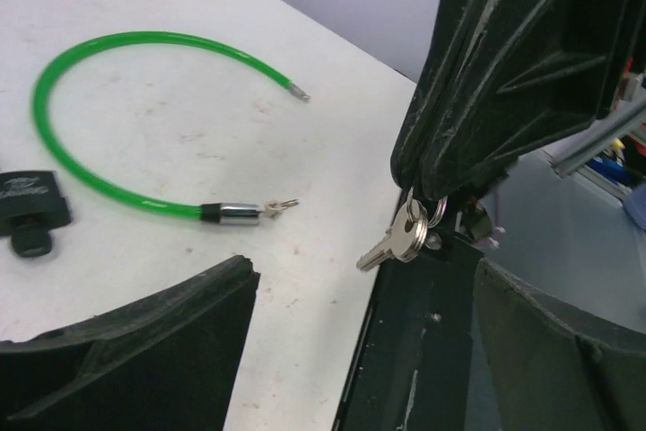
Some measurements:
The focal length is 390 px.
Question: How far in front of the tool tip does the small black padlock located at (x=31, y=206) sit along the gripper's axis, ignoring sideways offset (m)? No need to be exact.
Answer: 0.12 m

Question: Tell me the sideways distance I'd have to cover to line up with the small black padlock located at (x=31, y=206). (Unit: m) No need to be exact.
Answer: Left by 0.28 m

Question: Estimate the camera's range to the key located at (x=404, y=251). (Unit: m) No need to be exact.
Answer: 0.12 m

